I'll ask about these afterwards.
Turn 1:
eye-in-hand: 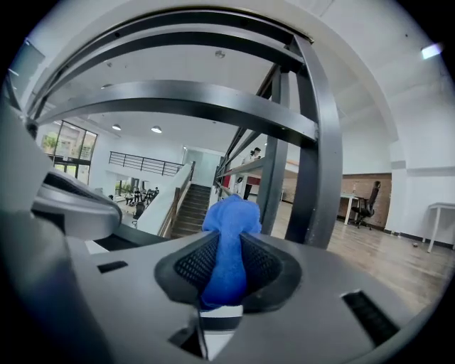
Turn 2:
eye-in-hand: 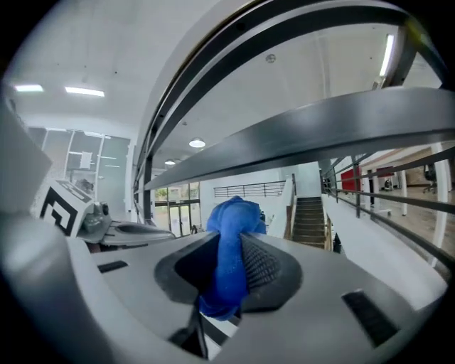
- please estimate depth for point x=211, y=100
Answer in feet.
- The camera is 10.5 ft from point x=211, y=100.
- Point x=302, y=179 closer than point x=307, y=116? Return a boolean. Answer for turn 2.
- false
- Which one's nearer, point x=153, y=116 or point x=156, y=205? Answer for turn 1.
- It's point x=156, y=205.
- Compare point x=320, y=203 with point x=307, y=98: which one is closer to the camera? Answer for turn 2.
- Should be point x=307, y=98.
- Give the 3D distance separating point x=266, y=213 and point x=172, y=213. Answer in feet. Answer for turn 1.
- Looks like 14.1 ft.
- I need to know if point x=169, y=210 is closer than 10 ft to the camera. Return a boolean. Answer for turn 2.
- false
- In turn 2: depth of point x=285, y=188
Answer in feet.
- Estimated at 13.0 ft.
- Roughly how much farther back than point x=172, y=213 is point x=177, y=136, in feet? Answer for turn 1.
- Approximately 7.2 ft.
